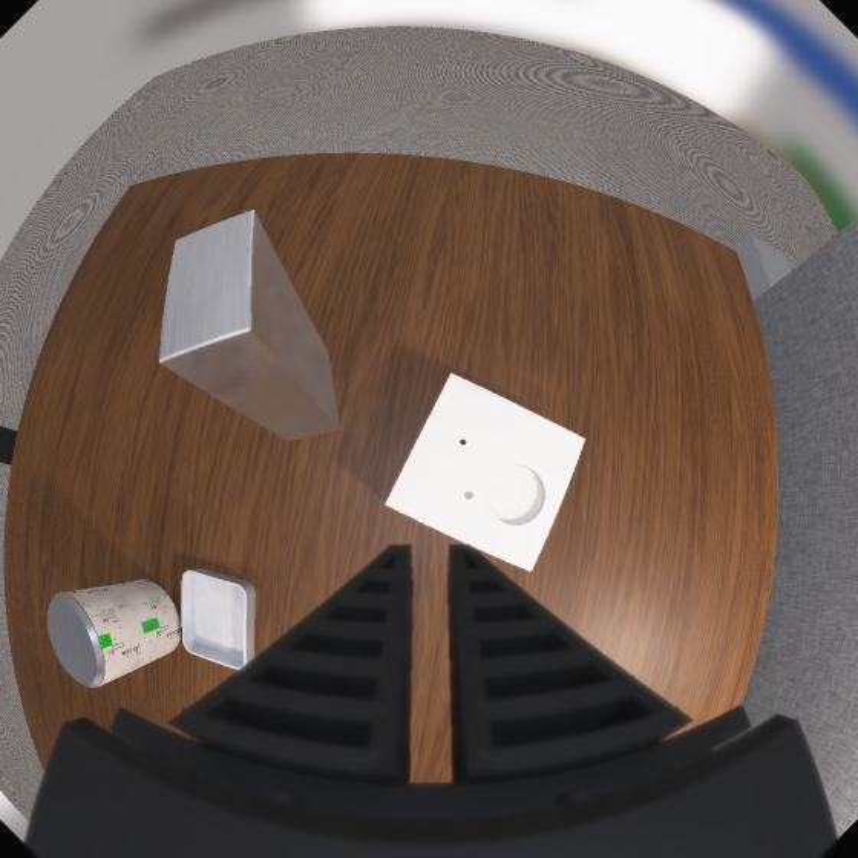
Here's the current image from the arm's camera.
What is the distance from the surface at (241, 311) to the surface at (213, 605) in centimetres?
25.6 cm
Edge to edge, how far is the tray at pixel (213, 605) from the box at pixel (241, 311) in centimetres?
12.3 cm
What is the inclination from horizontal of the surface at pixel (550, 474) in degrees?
1°
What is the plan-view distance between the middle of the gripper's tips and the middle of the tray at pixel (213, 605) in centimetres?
19.3 cm
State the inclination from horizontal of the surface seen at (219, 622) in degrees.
0°
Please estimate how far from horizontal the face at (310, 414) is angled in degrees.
90°
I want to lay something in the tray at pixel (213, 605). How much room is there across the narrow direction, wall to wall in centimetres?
6.1 cm
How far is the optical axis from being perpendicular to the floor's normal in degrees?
77°
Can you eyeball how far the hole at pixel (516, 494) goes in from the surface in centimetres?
0.5 cm
